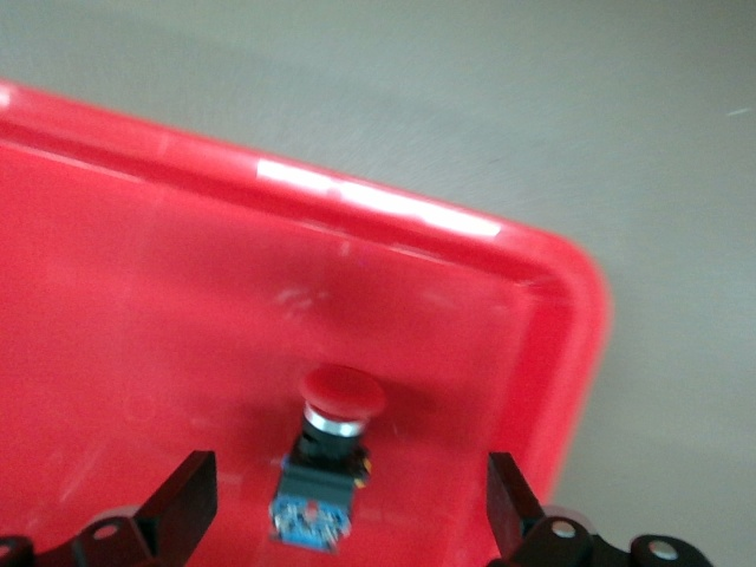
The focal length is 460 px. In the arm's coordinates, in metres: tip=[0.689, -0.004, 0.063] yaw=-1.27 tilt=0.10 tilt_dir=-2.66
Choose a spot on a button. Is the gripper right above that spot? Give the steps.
Button: at (327, 454)
Where the gripper would land: (357, 408)
Offset right in the picture ≈ -0.014 m
Offset up in the picture ≈ -0.018 m
Picture right, in the arm's axes = (cos(yaw), sin(yaw)) = (cos(-1.27), sin(-1.27)) = (0.296, -0.955)
Picture up, in the arm's axes = (-sin(yaw), cos(yaw)) = (0.955, 0.296)
Move = offset right × picture right + offset up × picture up = -0.014 × (0.296, -0.955) + (-0.018) × (0.955, 0.296) = (-0.021, 0.008) m
New position = tip + move = (0.689, -0.004) + (-0.021, 0.008) = (0.668, 0.004) m
Length of the move = √((-0.021)² + 0.008²) = 0.022 m
Lined up (within 0.02 m)? 0.022 ≥ 0.02, so no
